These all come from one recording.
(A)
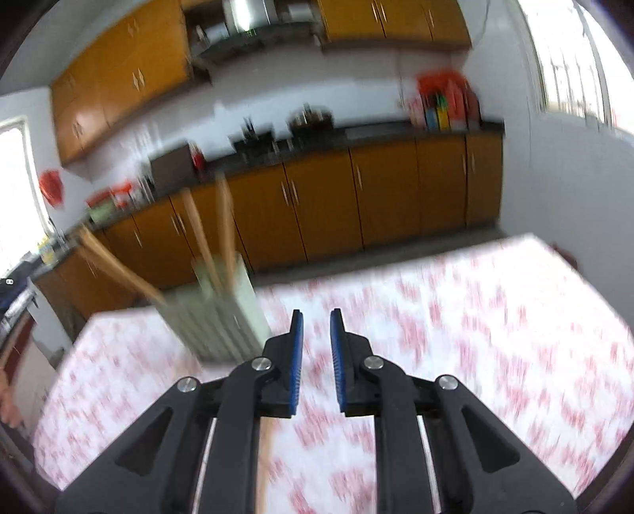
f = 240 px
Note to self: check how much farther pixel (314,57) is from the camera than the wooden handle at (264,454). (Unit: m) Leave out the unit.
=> 1.2
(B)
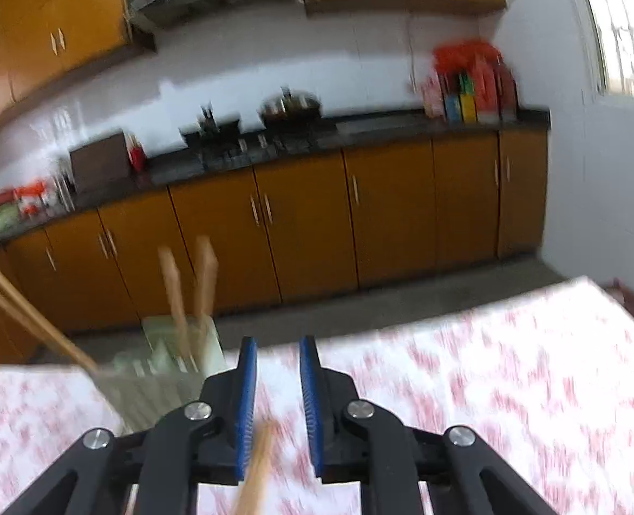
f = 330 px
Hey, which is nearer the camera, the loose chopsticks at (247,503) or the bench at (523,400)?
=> loose chopsticks
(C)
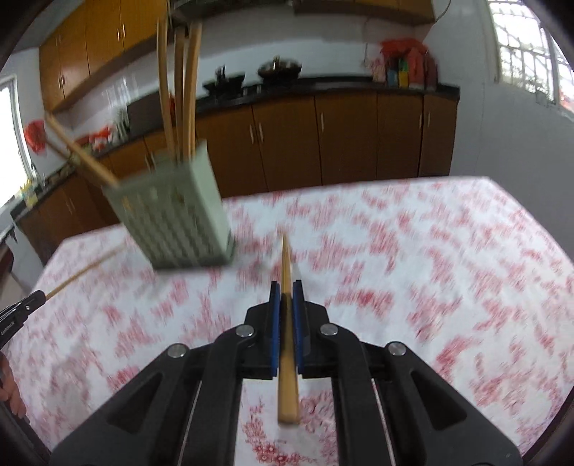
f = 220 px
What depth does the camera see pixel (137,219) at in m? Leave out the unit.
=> 0.2
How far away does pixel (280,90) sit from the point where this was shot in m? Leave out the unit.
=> 1.2
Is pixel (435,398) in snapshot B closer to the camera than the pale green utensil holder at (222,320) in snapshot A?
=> No.
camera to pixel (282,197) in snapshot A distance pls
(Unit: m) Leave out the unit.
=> 1.4
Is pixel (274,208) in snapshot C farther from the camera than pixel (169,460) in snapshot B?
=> Yes.
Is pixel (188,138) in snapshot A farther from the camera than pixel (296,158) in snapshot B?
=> Yes.
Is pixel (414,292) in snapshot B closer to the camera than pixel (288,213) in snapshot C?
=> No.
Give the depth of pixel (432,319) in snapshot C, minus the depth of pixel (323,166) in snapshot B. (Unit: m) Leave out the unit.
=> -1.2
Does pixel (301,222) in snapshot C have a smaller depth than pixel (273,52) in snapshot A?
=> Yes.
